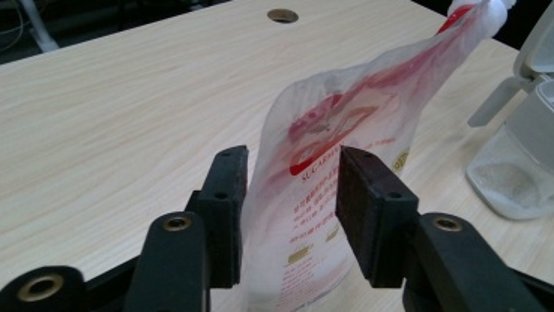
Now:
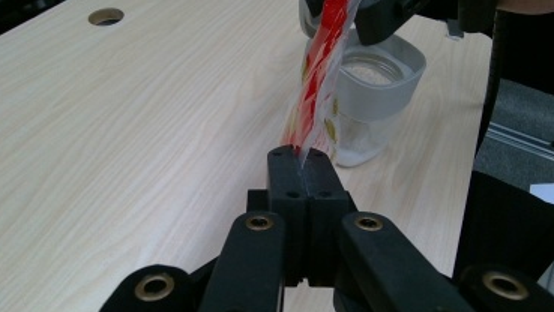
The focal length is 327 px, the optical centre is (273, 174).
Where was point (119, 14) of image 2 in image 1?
[293, 16]
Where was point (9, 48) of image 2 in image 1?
[200, 22]
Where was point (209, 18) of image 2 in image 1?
[375, 39]
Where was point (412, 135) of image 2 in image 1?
out of view
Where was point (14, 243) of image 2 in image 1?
[181, 183]
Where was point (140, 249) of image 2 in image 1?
hidden
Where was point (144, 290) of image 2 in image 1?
on the gripper
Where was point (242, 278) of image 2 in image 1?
on the gripper
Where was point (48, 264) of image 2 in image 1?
hidden
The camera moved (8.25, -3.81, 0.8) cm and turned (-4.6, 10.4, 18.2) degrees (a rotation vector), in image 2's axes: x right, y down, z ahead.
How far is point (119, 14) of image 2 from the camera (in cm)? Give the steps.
Same point in image 1: (293, 16)
Lens distortion: small
With the camera's turn undone = (293, 16) rotated by (4.6, -10.4, -18.2) degrees = (176, -9)
Disparity in x = 176 − 119 = 57 px
Pixels from centre = 176 − 273 = -97 px
Depth = (focal length × move right − pixels from centre × move ahead) ÷ disparity = (327 × 8.25 − (-97) × 0.8) ÷ 57 = (2697.75 − (-77.6)) ÷ 57 = 2775.35 ÷ 57 = 48.7 cm
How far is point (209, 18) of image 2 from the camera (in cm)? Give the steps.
Same point in image 1: (375, 39)
Lens distortion: small
With the camera's turn undone = (375, 39) rotated by (4.6, -10.4, -18.2) degrees = (265, -5)
Disparity in x = 265 − 209 = 56 px
Pixels from centre = 265 − 273 = -8 px
Depth = (focal length × move right − pixels from centre × move ahead) ÷ disparity = (327 × 8.25 − (-8) × 0.8) ÷ 56 = (2697.75 − (-6.4)) ÷ 56 = 2704.15 ÷ 56 = 48.3 cm
